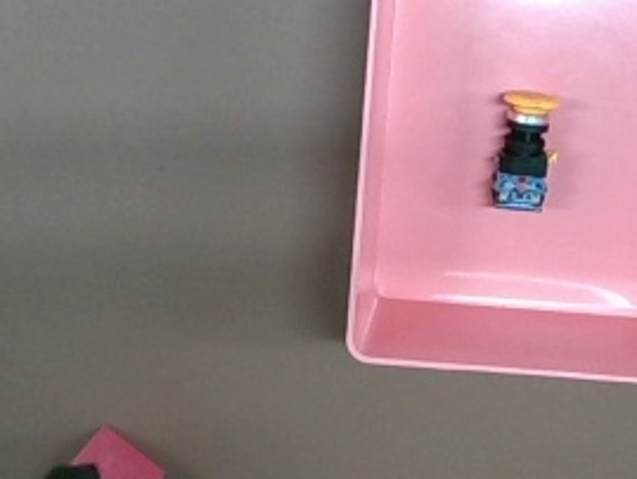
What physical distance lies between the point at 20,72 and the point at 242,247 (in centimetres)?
20.0

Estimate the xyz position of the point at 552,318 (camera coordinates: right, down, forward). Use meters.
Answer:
(0.168, 0.057, 0.651)

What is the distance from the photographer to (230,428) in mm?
721

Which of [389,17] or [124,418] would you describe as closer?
[389,17]

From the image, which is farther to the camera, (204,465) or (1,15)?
(204,465)

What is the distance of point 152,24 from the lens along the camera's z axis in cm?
65.0

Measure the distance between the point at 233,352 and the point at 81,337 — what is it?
4.45 inches

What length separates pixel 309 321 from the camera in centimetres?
69.2

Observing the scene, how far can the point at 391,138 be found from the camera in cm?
64.7

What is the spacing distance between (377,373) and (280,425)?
0.08 m

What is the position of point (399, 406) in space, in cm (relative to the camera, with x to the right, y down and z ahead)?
(6.2, 12.4, 70.0)

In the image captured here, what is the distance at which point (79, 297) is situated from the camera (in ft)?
2.33

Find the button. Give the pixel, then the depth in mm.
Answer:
(524, 152), 608 mm

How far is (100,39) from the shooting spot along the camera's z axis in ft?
2.15

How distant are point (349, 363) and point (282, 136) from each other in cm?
17.6

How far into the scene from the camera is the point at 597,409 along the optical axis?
68.2cm

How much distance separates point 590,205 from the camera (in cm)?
64.1

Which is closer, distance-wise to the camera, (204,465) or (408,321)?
(408,321)
